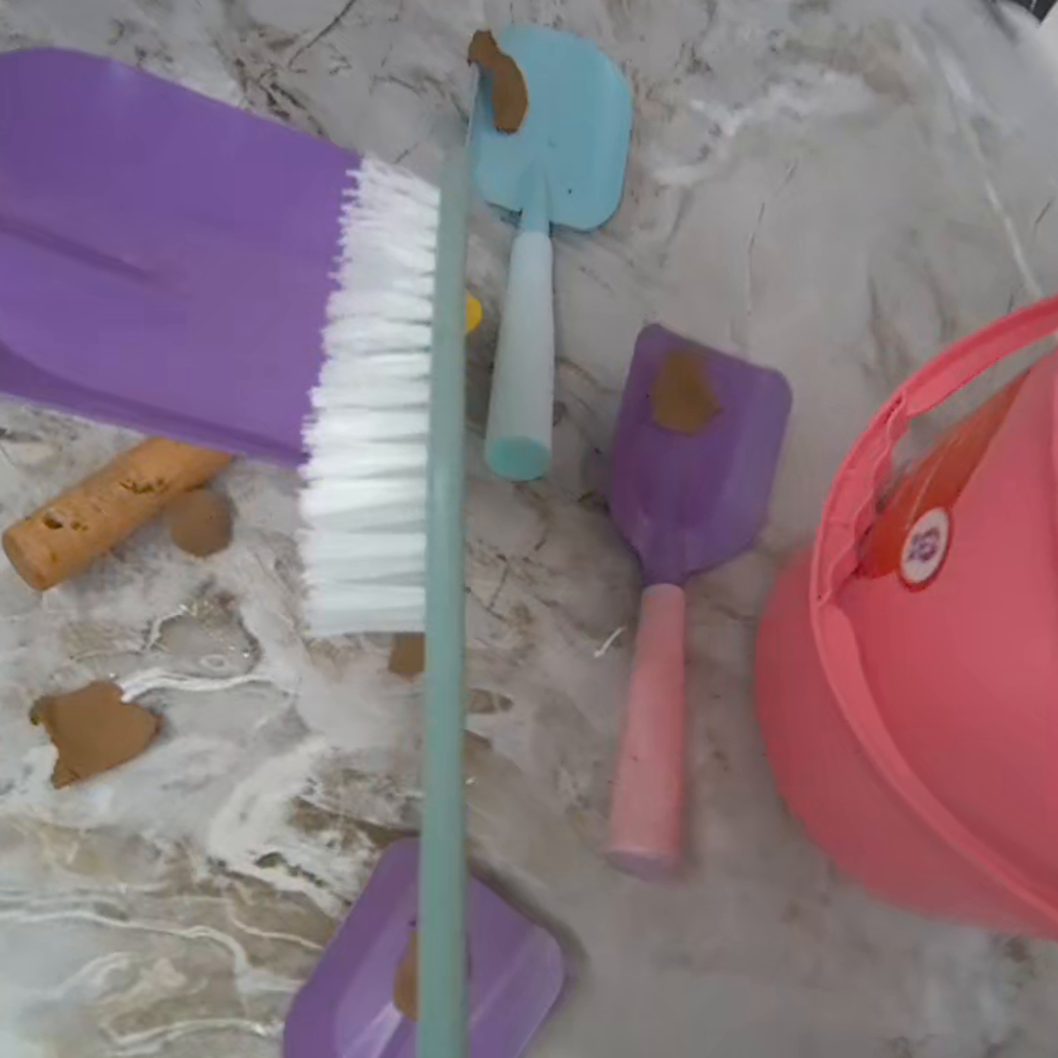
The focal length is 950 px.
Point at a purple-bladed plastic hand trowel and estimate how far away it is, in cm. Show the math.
Pixel: (690, 483)
Edge pixels: (609, 815), (718, 352)
Size in the image = sqrt((718 - 609)^2 + (815 - 352)^2) = 476 px
Actual size ≈ 18.2 cm
Distance from the camera = focal length * actual size / size in the image = 950 * 18.2 / 476 = 36.3 cm
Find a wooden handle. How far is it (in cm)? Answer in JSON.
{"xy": [107, 507], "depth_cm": 30.5}
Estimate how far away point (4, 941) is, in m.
0.29
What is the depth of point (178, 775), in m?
0.32
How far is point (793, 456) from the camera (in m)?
0.41
